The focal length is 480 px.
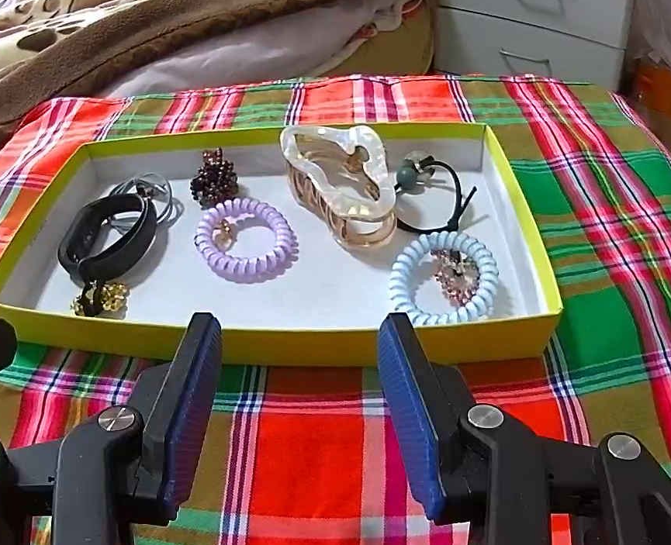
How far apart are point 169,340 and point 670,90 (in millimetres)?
1129

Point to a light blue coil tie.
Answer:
(444, 278)

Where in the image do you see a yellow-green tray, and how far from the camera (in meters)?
[269,342], 0.194 meters

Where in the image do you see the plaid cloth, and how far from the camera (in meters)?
(649, 229), 0.252 meters

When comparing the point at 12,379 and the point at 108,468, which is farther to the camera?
the point at 12,379

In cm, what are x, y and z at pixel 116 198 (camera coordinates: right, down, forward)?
(-13.6, -4.4, 27.2)

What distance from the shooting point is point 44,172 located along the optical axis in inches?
12.58

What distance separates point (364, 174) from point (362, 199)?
30 mm

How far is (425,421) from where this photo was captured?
84 millimetres

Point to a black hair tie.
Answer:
[436, 187]

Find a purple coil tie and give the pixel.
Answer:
(247, 239)

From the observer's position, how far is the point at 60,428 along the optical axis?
0.608 ft

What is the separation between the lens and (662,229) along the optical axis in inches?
9.90

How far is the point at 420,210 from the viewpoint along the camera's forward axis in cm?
27.7

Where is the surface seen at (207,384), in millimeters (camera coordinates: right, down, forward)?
(-28, 26, 103)

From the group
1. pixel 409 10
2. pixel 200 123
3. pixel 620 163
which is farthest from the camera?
pixel 409 10

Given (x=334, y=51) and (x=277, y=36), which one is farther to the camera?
(x=334, y=51)

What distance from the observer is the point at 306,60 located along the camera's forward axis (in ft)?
2.165

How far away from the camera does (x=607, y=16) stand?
0.655 m

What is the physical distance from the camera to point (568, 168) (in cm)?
30.0

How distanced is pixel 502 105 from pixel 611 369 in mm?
243

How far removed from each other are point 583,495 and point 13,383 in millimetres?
241

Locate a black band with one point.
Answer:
(110, 241)
